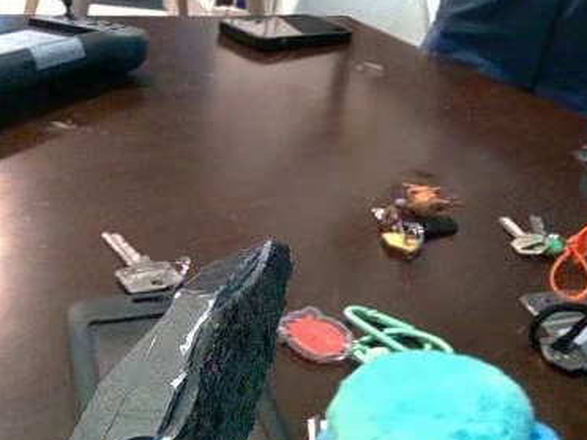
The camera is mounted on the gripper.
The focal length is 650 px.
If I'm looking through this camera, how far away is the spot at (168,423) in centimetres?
7.4 cm
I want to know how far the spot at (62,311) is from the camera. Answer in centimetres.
27.6 cm
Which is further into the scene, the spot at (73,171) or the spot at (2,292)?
the spot at (73,171)
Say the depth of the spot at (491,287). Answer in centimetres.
34.5 cm
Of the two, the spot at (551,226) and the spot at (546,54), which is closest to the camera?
the spot at (551,226)
